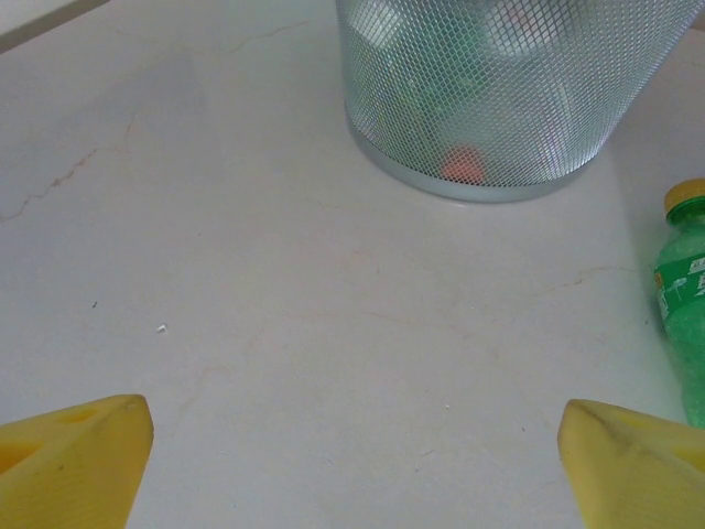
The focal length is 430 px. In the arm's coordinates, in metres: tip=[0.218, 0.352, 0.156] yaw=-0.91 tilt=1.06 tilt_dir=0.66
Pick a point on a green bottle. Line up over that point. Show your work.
Green bottle: pixel (679, 274)
Spot straight below the gripper: (354, 494)
Offset right in the image ≈ 0.173 m
Offset up in the image ≈ 0.100 m
Image right, in the arm's axes = (cos(yaw), sin(yaw)) = (cos(-0.91), sin(-0.91)) = (0.614, -0.790)
Image up, in the arm's axes = (-sin(yaw), cos(yaw)) = (0.790, 0.614)
Move = offset right × image right + offset up × image up = 0.173 × (0.614, -0.790) + 0.100 × (0.790, 0.614) = (0.185, -0.075) m
New position = tip + move = (0.218, 0.352) + (0.185, -0.075) = (0.403, 0.277) m
Length of the move = √(0.185² + (-0.075)²) = 0.200 m
Already lined up (within 0.02 m)? 0.200 ≥ 0.02, so no
